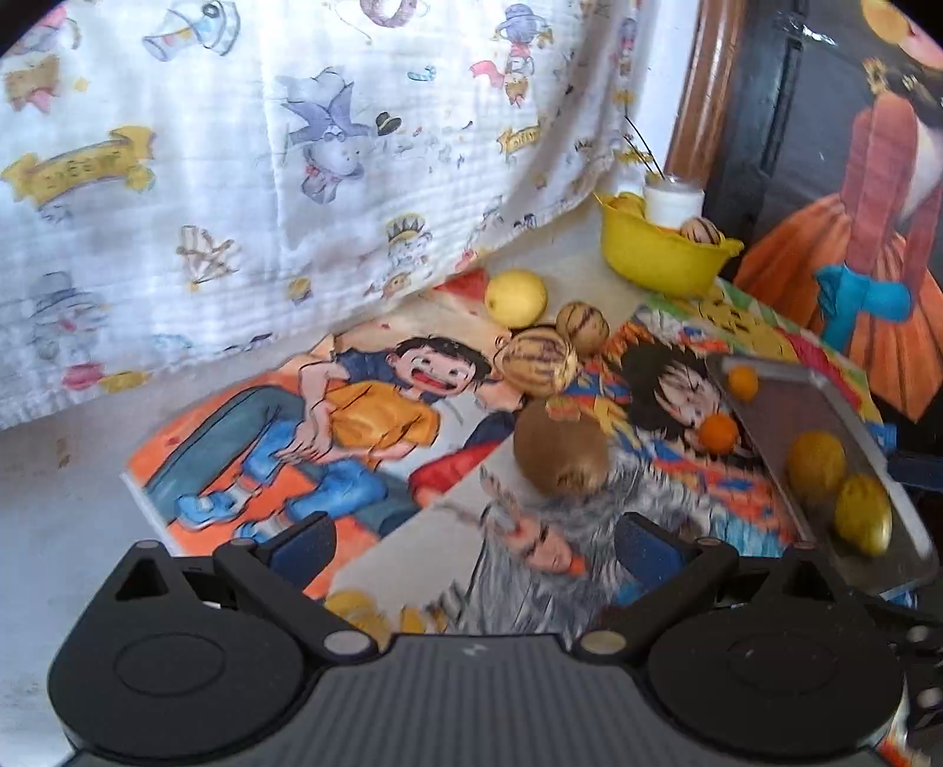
Q1. The brown round fruit seen at <561, 448> width?
A) 53 millimeters
B) 222 millimeters
C) 26 millimeters
D) 109 millimeters
A1. A)

Q2. Let me check the distance from the big yellow-brown fruit seen at <817, 467> to the brown round fruit seen at <561, 448>.
A) 392 millimeters
B) 118 millimeters
C) 215 millimeters
A2. C)

Q3. How distant is the yellow fruit seen at <515, 297> from the yellow bowl seen at <653, 256>?
A) 125 millimeters
B) 238 millimeters
A3. B)

